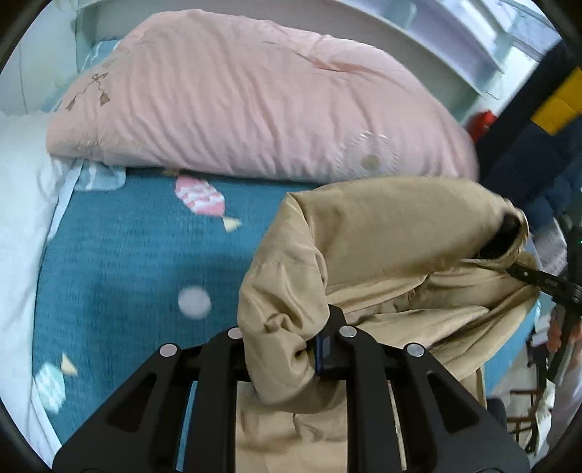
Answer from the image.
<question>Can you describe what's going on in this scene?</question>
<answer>A black gripper is holding a bunched-up tan piece of fabric or clothing above a bed with a blue-teal cover dotted with pale shapes. A puffy pale pink bundle lies across the far side of the bed. At the right edge, part of another dark device and a hand can be seen near the other end of the tan fabric.</answer>
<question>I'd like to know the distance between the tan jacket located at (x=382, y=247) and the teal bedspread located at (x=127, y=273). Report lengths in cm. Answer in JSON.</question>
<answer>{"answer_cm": 30.3}</answer>
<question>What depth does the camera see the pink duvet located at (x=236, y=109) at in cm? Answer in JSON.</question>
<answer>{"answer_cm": 27.0}</answer>
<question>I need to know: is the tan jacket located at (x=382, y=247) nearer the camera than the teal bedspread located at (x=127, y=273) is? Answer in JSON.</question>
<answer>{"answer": true}</answer>
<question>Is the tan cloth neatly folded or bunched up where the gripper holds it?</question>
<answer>Bunched up</answer>
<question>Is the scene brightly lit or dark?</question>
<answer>The scene is lit well enough to see the bed and fabric clearly.</answer>
